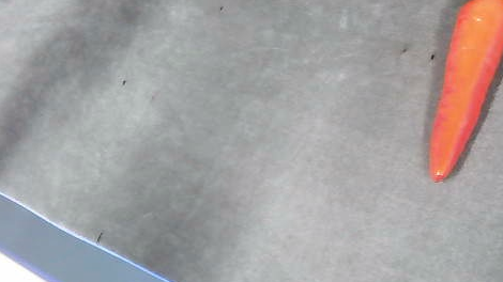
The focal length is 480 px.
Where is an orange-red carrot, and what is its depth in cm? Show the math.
Position in the image: (485, 21)
Endpoints: (444, 80), (485, 95)
Size in pixels = √((485 − 444)² + (95 − 80)²) = 44 px
Real size ≈ 3.1 cm
Depth = focal length × real size ÷ size in pixels = 480 × 3.1 ÷ 44 = 33.8 cm
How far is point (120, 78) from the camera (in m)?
0.484
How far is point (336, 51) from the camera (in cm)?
41.9
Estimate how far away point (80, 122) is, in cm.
48.4
